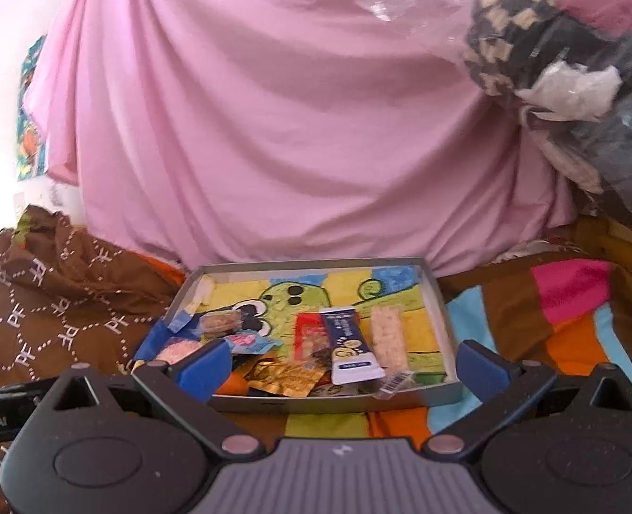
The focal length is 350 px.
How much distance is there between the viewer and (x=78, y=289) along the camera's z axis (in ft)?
1.25

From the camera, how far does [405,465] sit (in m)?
0.05

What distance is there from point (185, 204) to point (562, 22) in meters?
0.56

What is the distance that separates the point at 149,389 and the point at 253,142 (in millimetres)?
486

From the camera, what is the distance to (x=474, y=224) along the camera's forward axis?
489 mm

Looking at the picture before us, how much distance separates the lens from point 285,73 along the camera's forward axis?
49.1 cm

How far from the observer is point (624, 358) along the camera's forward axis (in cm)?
24.0

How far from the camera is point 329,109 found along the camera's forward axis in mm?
508

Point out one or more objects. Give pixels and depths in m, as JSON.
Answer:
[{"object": "striped blanket", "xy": [572, 308], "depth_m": 0.293}, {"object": "snacks", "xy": [350, 346], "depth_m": 0.337}, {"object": "pink sheet", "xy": [270, 119], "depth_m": 0.508}, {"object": "tray", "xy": [449, 332], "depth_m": 0.360}]

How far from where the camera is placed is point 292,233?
1.695 feet

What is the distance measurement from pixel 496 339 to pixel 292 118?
416 millimetres

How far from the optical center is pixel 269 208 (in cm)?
52.4

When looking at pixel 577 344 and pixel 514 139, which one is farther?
pixel 514 139

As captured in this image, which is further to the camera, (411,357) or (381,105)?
(381,105)

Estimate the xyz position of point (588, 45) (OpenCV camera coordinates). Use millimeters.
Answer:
(243, -196, 202)

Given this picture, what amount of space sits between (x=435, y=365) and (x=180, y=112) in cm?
52.8

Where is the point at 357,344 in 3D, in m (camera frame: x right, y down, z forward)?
(0.040, 0.086, 0.339)

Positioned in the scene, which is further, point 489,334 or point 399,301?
point 399,301
